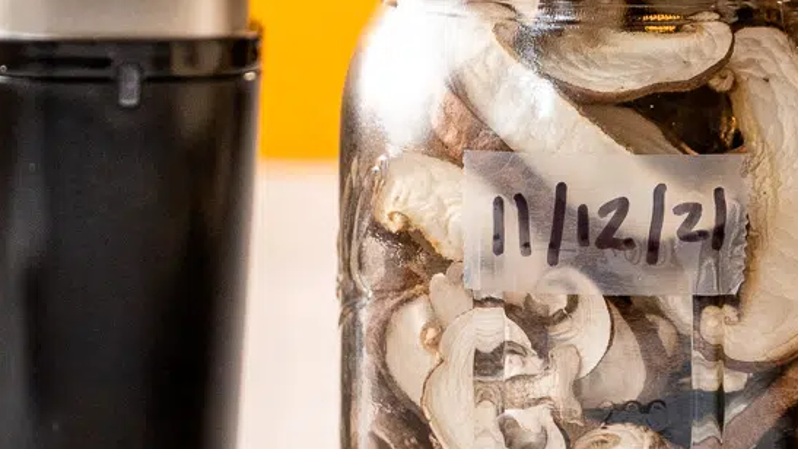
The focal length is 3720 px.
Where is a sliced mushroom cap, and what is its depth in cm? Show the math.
Location: (781, 204)
Edge pixels: (781, 34), (781, 359)
Size in pixels = 359 − 34 = 325 px
Physical size ≈ 5.6 cm
Distance from the camera = focal length × physical size ÷ size in pixels = 3720 × 5.6 ÷ 325 = 64.1 cm
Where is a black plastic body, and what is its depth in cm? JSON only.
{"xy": [104, 270], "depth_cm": 73.3}
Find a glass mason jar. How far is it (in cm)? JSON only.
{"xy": [620, 273], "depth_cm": 63.7}
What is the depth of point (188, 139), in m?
0.735
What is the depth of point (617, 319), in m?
0.640
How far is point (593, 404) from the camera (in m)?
0.640
